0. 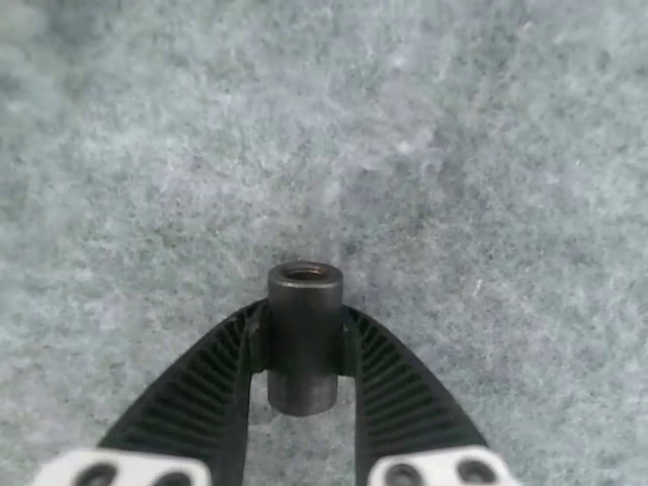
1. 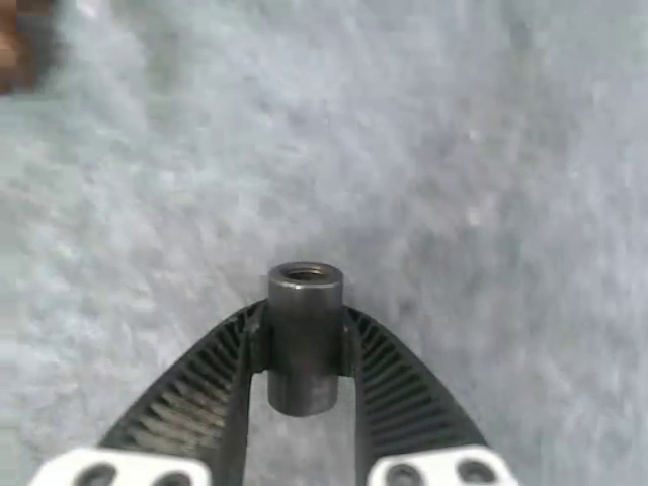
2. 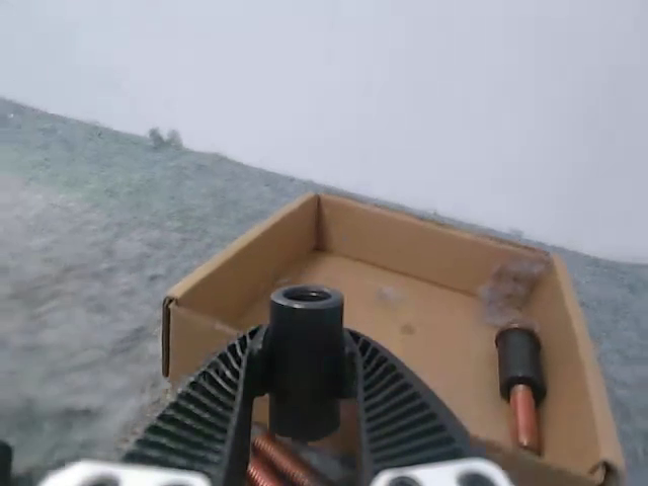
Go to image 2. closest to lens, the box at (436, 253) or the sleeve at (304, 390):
The sleeve
